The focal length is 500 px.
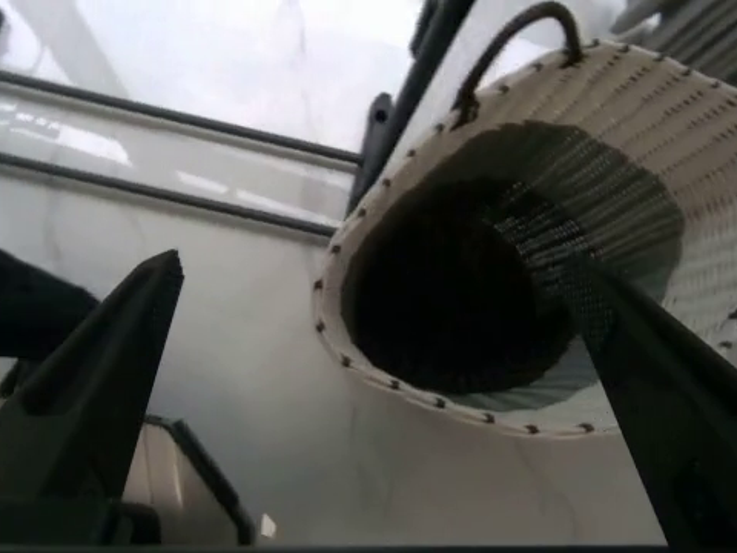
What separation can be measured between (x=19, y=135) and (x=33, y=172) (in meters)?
0.07

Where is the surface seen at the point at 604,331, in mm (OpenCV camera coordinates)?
(89, 21, 196)

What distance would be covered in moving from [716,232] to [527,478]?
0.52 meters

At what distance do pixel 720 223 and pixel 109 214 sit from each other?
0.92 metres

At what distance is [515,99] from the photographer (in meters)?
0.54

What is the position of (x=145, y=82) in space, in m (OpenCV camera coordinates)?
(-0.417, -0.363, 0.887)

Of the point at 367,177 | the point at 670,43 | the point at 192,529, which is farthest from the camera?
the point at 670,43

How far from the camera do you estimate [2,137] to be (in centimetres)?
83.6

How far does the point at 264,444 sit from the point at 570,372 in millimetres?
498

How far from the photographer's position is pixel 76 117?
0.86 metres

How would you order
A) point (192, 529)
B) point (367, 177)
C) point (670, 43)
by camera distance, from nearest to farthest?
point (192, 529), point (367, 177), point (670, 43)

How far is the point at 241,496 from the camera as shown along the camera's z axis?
81.1 cm

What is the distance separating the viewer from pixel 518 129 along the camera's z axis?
0.67 meters

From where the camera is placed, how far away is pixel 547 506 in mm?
910

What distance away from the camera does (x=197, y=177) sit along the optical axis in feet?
2.91

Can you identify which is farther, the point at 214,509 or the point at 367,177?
the point at 367,177

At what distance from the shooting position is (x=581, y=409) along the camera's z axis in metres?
0.52

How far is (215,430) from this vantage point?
2.712 ft

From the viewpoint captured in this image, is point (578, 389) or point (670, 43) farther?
point (670, 43)

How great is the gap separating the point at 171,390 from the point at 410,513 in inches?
18.33

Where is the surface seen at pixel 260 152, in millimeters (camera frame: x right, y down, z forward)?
(-204, -231, 911)

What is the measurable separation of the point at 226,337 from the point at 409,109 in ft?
1.69
